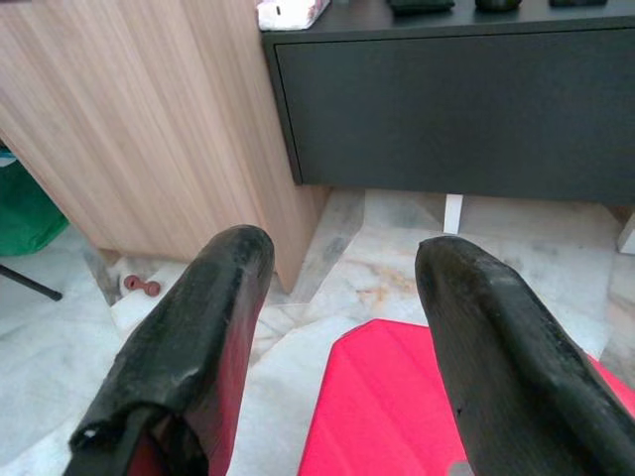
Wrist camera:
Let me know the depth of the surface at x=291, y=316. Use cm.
94.7 cm.
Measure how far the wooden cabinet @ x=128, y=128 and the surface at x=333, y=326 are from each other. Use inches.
23.2 in.
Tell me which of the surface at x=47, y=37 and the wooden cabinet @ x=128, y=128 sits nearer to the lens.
The surface at x=47, y=37.
